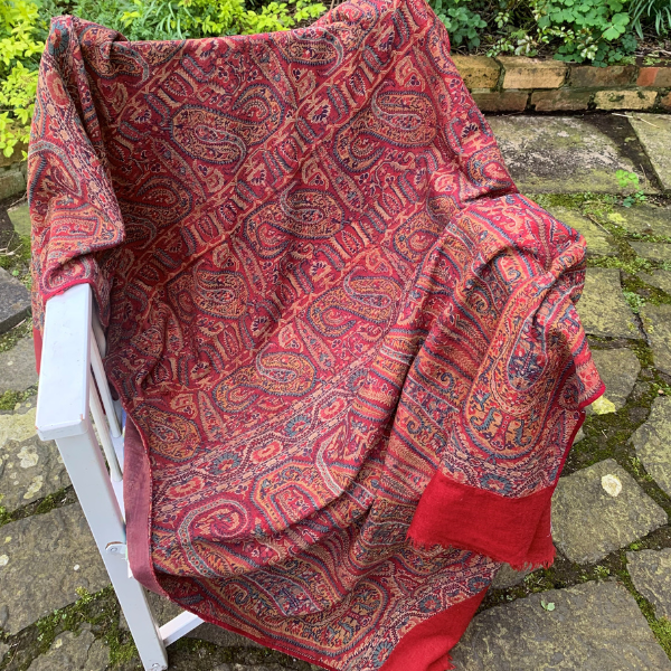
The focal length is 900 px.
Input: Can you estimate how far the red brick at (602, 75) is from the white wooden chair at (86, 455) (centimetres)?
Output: The Euclidean distance from the white wooden chair at (86, 455) to the red brick at (602, 75) measures 224 cm.
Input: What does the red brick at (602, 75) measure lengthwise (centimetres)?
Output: Tip to tip, the red brick at (602, 75) measures about 22 cm.
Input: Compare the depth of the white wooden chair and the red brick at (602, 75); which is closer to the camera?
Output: For the white wooden chair versus the red brick at (602, 75), closer to the camera is the white wooden chair.
